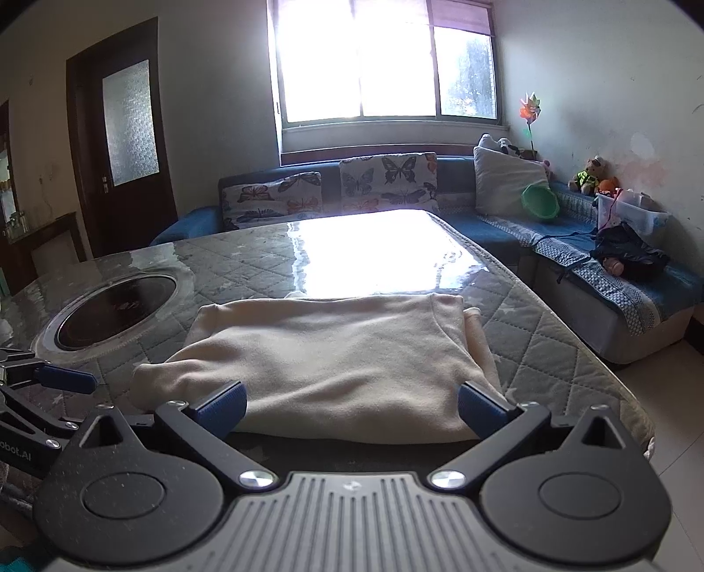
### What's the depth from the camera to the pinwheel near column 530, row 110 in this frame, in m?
1.81m

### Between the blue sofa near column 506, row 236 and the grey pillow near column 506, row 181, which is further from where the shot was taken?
the grey pillow

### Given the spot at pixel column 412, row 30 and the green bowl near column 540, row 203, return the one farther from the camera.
the spot at pixel column 412, row 30

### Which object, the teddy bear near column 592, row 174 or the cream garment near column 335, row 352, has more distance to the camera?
the teddy bear

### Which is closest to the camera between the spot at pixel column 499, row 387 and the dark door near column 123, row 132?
the spot at pixel column 499, row 387

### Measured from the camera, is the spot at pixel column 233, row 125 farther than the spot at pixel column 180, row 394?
yes

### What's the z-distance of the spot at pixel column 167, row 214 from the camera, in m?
2.05m

